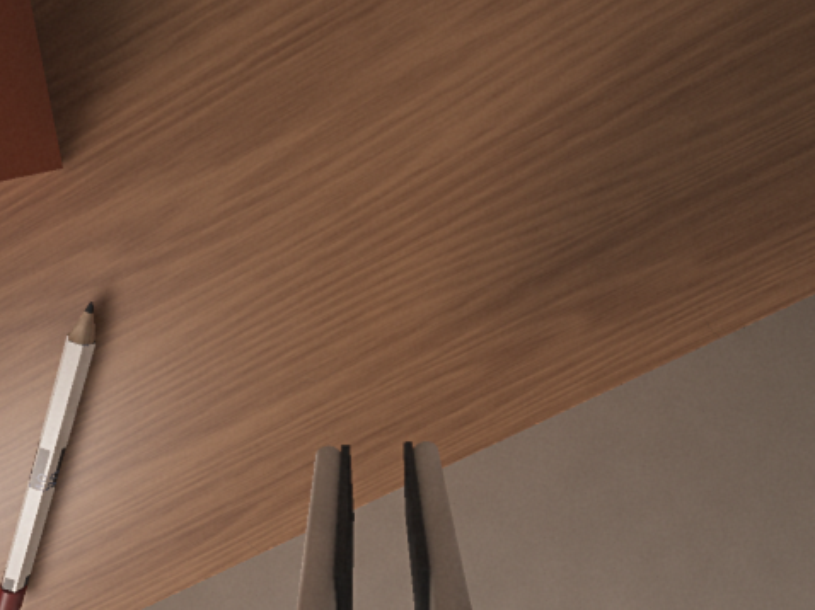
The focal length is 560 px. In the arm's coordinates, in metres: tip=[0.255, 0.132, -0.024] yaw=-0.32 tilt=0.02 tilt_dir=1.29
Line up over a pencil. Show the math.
Pencil: pixel (48, 460)
Spot straight below the gripper: (374, 394)
Offset right in the image ≈ -0.104 m
Offset up in the image ≈ -0.013 m
Image right, in the arm's axes = (cos(yaw), sin(yaw)) = (cos(-0.32), sin(-0.32)) = (0.949, -0.315)
Image up, in the arm's axes = (-sin(yaw), cos(yaw)) = (0.315, 0.949)
Move = offset right · image right + offset up · image up = -0.104 · (0.949, -0.315) + (-0.013) · (0.315, 0.949) = (-0.103, 0.020) m
Goal = tip + move = (0.255, 0.132) + (-0.103, 0.020) = (0.152, 0.152) m
Length of the move = √((-0.103)² + 0.020²) = 0.105 m
Already lined up (within 0.02 m)? 0.105 ≥ 0.02, so no
